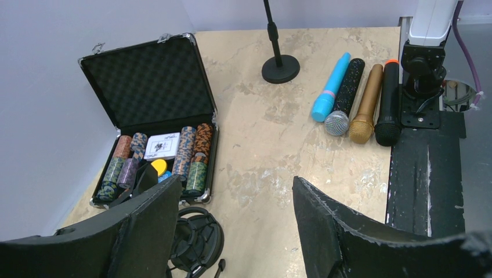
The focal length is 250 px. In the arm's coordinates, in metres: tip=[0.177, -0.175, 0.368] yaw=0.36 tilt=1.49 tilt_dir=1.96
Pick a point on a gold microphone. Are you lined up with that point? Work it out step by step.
Gold microphone: pixel (361, 130)
Where the gripper would land if it went straight down: (299, 276)
Error right in the image: about 0.159 m
Error up in the image: about 0.253 m
Image right, in the arm's axes = (cos(yaw), sin(yaw)) = (cos(0.36), sin(0.36)) = (0.936, 0.352)
Image up, in the arm's axes = (-sin(yaw), cos(yaw)) = (-0.352, 0.936)
Move = error right * image right + error up * image up = 0.159 * (0.936, 0.352) + 0.253 * (-0.352, 0.936) = (0.060, 0.293) m
New position = tip + move = (0.177, -0.175) + (0.060, 0.293) = (0.237, 0.118) m
Distance to move = sqrt(0.060^2 + 0.293^2) = 0.299 m
Lined up (within 0.02 m)? 0.299 >= 0.02, so no
